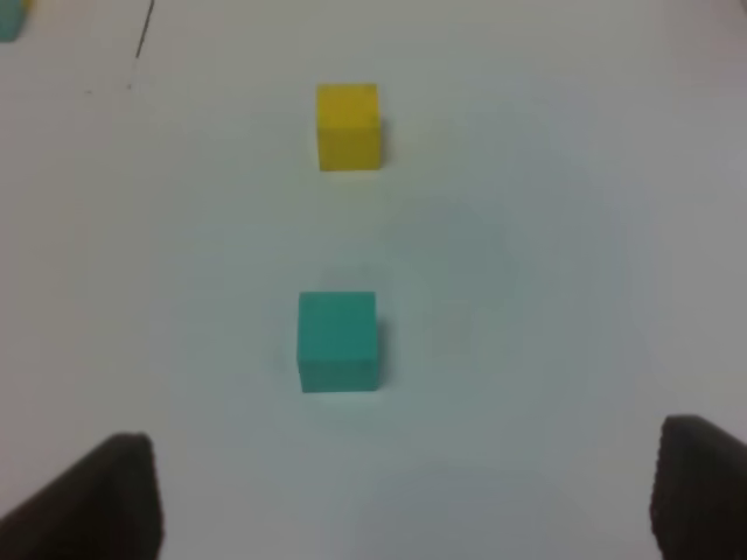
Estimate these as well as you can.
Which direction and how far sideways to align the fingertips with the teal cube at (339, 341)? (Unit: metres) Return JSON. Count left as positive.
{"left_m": 0.014}
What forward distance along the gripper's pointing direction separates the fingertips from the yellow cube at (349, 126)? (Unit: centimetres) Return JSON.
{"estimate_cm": 34.9}
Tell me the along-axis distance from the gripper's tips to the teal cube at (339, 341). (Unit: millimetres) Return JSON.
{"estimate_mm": 220}
